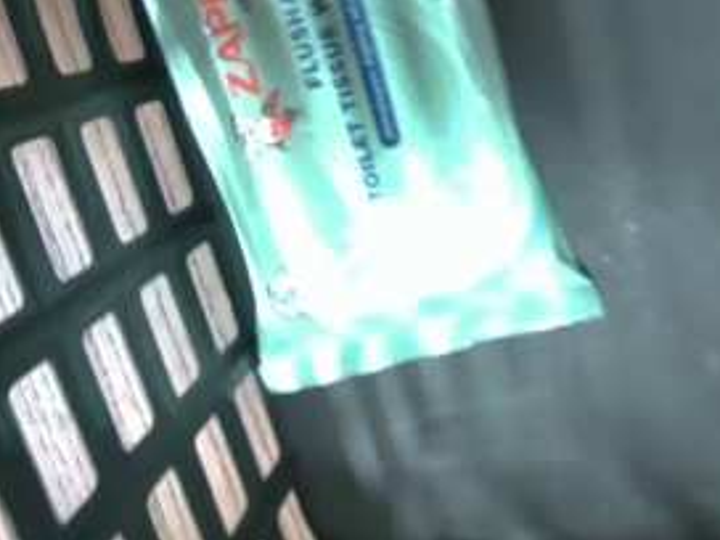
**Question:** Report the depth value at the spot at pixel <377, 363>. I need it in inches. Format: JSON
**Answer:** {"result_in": 8.6}

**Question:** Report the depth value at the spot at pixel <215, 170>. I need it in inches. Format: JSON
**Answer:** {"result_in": 7.9}

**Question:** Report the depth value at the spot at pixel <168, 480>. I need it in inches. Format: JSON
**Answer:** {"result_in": 7.1}

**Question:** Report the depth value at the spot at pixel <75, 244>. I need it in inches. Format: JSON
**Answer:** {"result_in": 6.5}

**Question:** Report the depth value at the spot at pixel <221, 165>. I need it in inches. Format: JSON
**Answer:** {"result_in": 7.9}

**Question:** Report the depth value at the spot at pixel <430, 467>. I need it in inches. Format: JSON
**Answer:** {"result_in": 9.5}

